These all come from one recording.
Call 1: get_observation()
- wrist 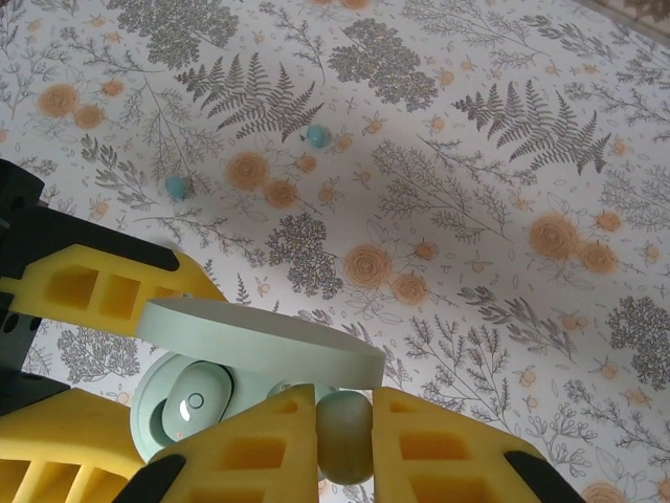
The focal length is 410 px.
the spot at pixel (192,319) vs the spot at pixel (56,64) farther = the spot at pixel (56,64)
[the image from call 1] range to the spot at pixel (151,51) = 43.5 centimeters
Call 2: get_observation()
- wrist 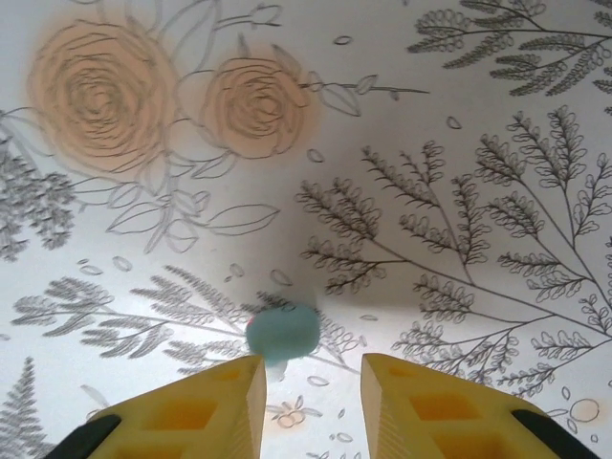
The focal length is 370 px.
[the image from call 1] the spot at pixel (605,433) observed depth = 32.2 centimeters
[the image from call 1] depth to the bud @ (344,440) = 8.0 centimeters
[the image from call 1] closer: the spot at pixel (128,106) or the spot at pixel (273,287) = the spot at pixel (273,287)
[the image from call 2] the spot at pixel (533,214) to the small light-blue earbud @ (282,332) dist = 8.0 centimeters
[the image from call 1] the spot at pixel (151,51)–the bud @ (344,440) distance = 48.0 centimeters
